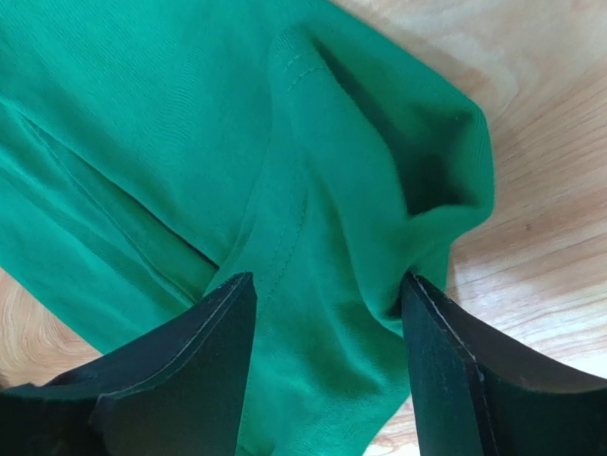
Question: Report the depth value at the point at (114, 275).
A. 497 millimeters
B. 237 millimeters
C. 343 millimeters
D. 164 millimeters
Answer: B

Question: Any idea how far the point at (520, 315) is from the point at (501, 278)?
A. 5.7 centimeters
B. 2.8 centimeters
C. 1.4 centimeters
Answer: C

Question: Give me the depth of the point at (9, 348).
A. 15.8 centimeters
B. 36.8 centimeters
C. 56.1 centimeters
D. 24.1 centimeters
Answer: B

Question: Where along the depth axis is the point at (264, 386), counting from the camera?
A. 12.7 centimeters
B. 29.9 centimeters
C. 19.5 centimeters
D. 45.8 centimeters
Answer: C

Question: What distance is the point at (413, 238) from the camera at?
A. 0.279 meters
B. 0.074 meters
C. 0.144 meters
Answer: C

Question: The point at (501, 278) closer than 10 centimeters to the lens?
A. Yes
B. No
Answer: B

